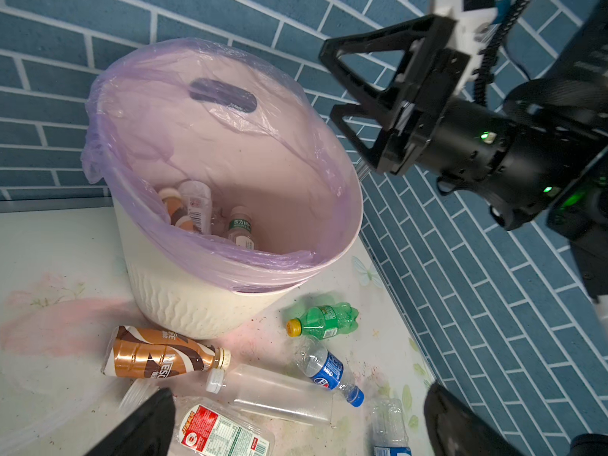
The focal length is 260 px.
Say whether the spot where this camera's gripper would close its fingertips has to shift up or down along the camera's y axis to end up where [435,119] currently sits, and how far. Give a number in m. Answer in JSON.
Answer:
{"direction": "up", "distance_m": 0.126}

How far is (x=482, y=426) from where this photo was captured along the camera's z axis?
0.07 metres

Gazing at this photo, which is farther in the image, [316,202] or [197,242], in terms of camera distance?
[316,202]

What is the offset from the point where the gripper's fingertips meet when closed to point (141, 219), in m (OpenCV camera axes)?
(-0.109, -0.064, 0.084)

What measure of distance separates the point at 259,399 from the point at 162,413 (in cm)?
36.0

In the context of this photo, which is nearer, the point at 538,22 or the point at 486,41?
the point at 486,41

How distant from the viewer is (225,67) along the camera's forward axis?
0.31 m

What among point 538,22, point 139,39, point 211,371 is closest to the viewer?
point 139,39

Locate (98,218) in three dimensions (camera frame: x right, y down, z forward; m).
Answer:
(-0.356, -0.015, 0.437)

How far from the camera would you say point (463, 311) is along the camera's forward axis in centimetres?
64.0

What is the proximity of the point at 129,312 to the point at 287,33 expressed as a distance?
0.46 metres

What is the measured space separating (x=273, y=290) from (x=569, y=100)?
0.24 m

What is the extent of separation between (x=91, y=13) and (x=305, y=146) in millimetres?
260

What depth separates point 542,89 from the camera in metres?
0.17

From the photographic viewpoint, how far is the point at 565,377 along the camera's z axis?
0.50 m

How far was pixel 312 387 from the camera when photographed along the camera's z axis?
1.377 ft

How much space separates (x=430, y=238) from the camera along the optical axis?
0.69 m

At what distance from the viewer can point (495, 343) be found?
0.59m

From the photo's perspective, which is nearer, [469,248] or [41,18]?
[41,18]

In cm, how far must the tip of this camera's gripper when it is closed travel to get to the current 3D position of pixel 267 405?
36.1

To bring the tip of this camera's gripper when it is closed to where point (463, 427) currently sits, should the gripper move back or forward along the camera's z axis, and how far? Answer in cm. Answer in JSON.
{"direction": "back", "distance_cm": 2.1}

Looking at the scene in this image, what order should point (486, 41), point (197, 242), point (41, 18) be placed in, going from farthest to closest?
point (41, 18) > point (486, 41) > point (197, 242)

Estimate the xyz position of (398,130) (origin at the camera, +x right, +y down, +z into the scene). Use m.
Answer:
(0.073, -0.069, 0.205)

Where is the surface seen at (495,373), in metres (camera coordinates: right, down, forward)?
(0.458, 0.325, 0.596)

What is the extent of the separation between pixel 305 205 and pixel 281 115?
4.76 inches

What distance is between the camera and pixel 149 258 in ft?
0.72

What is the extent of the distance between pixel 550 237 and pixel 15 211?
3.093ft
